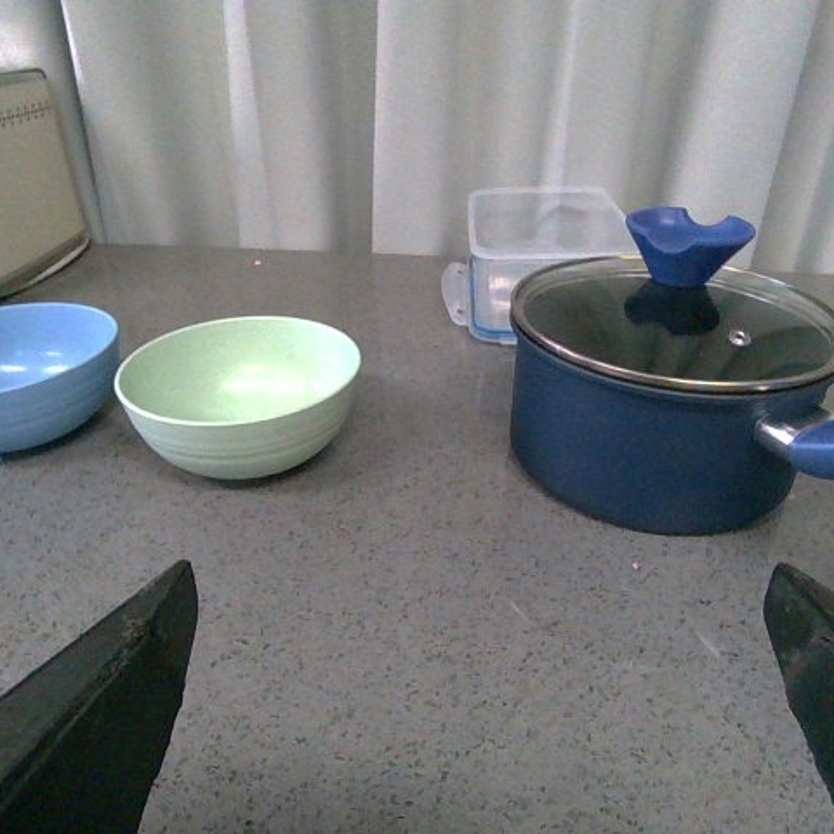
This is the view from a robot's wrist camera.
If the blue knob near 681,251 must end up exactly halfway across the photo, which way does it travel, left or right?
left
Suppose the green bowl near 233,398 gets nudged to the left in the picture; would it end up more centred?
no
